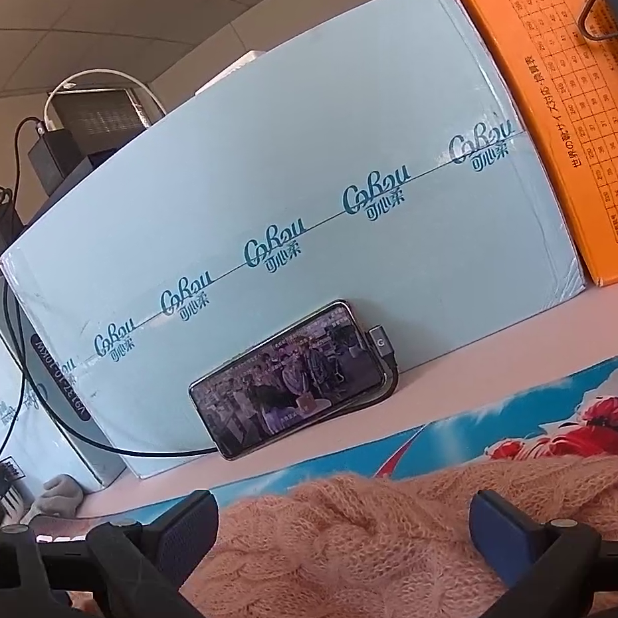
[request] What's the phone's width?
[reply] 76 mm.
[request] How far would I have to move to get from the orange box at pixel (581,94) to the pale blue carton at pixel (366,166) in a straight line?
[reply] 174 mm.
